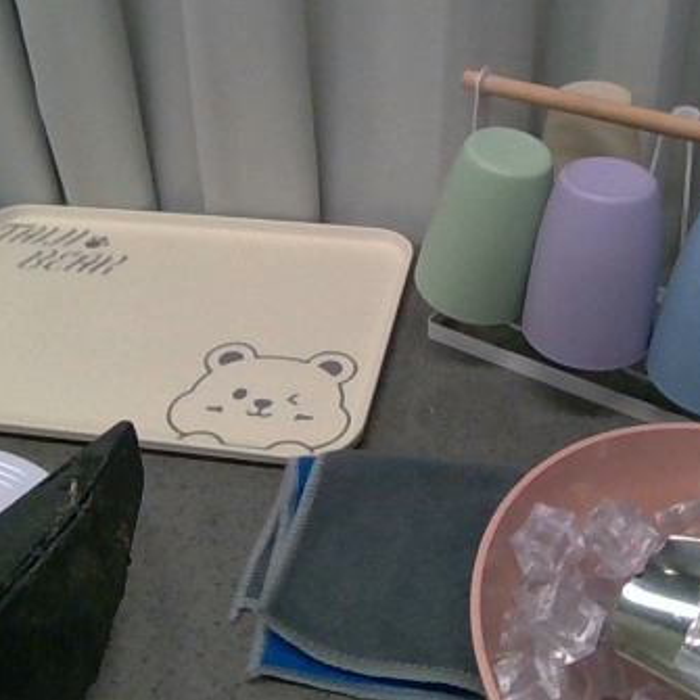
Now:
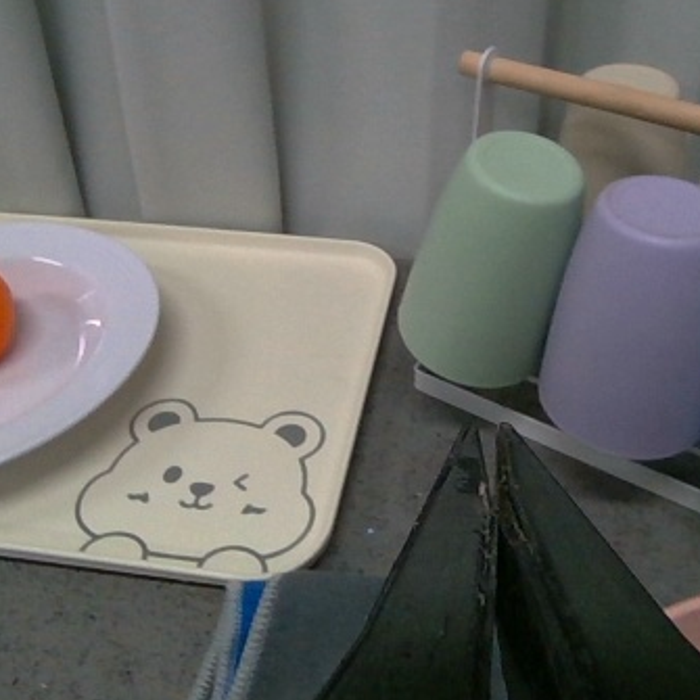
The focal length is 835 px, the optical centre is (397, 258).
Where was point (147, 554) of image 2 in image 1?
[224, 445]
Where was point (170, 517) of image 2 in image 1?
[239, 421]
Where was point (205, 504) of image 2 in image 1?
[266, 413]
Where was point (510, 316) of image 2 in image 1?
[499, 264]
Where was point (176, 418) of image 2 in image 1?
[240, 356]
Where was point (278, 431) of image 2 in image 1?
[321, 365]
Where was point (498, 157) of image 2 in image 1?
[489, 144]
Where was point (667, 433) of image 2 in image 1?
[613, 347]
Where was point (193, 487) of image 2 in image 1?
[256, 402]
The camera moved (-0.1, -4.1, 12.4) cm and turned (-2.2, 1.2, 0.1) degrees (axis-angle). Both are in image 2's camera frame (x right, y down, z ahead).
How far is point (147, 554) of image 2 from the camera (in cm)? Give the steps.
Match in image 1: (224, 445)
Lens distortion: small
Corrected for the turn = (224, 445) rotated by (2.2, -1.2, -0.1) degrees = (207, 413)
Disparity in y = 413 - 554 = -141 px
Pixels from centre = 413 - 258 = 155 px
Depth = (focal length * move down - pixels from centre * move ahead) / disparity = (835 * (-4.1) - 155 * 12.4) / (-141) = (-3423.5 - 1922) / (-141) = -5345.5 / (-141) = 37.9 cm
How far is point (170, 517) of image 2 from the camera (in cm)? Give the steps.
Match in image 1: (239, 421)
Lens distortion: small
Corrected for the turn = (239, 421) rotated by (2.2, -1.2, -0.1) degrees = (222, 389)
Disparity in y = 389 - 517 = -128 px
Pixels from centre = 389 - 258 = 131 px
Depth = (focal length * move down - pixels from centre * move ahead) / disparity = (835 * (-4.1) - 131 * 12.4) / (-128) = (-3423.5 - 1624.4) / (-128) = -5047.9 / (-128) = 39.4 cm
